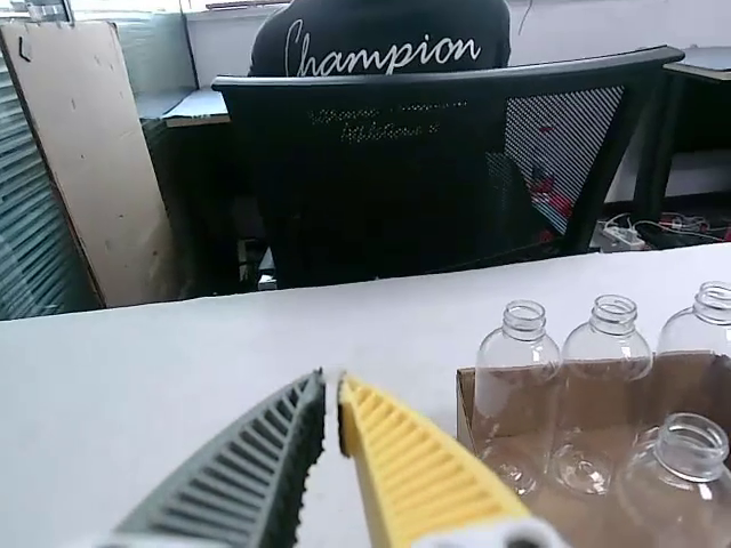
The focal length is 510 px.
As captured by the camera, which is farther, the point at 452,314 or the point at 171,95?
the point at 171,95

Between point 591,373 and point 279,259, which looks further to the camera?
point 279,259

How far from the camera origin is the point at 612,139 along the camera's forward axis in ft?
1.991

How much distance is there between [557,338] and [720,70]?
1.696 m

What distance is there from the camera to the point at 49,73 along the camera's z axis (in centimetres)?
96.4

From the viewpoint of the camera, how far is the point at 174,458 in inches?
12.85

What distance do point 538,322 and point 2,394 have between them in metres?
0.399

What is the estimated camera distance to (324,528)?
275mm

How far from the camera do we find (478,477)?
9.4 centimetres

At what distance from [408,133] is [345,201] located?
12.7cm

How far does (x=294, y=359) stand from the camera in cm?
40.8

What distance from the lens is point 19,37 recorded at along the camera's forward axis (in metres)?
0.886

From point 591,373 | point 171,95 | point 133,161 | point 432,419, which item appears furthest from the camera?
point 171,95

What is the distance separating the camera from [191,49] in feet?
6.450

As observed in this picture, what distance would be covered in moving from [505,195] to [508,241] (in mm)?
84

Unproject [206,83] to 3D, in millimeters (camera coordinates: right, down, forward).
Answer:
(-628, -751, 2027)

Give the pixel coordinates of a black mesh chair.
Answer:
(434, 159)

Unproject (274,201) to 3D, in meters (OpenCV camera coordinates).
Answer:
(-0.117, -0.094, 0.657)
